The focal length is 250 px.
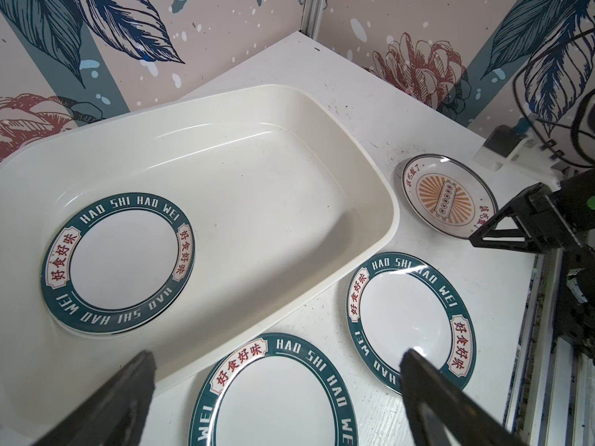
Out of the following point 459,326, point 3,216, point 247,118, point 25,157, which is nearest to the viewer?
point 3,216

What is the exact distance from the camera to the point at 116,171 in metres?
0.368

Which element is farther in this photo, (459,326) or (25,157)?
(459,326)

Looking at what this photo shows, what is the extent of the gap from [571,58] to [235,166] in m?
0.651

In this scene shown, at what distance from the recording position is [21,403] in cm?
18.7

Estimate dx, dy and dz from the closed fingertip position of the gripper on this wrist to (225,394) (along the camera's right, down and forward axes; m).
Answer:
(-0.074, 0.133, 0.189)

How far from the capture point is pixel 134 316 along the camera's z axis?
285 millimetres

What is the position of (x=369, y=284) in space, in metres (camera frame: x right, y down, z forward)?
(0.105, 0.085, 0.385)

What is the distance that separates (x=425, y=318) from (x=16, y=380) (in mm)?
458

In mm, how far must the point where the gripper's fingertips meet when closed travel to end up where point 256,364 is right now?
240

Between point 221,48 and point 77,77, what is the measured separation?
0.969 ft

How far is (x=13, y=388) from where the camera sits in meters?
0.190

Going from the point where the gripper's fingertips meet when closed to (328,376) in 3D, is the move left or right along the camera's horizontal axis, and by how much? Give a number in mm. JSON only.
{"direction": "right", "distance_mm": 44}

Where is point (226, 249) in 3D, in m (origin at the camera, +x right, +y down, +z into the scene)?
(-0.107, 0.036, 0.365)

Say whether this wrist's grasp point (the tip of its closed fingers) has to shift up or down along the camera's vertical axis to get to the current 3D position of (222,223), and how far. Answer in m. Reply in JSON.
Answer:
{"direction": "up", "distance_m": 0.048}

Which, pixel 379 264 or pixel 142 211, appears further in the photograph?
pixel 379 264

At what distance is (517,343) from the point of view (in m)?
0.402

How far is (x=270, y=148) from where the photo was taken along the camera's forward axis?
468mm

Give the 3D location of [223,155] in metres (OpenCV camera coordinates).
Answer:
(-0.135, -0.114, 0.440)

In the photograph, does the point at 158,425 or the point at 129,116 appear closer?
the point at 158,425

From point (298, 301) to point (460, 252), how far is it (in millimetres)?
332

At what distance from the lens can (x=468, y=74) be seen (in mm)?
612

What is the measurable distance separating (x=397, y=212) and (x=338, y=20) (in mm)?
612

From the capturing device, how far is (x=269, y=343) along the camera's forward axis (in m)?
0.312

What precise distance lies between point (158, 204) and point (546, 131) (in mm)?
807

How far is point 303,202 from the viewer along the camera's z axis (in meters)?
0.429

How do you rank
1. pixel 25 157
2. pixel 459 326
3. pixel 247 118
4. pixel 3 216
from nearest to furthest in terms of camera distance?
1. pixel 3 216
2. pixel 25 157
3. pixel 459 326
4. pixel 247 118
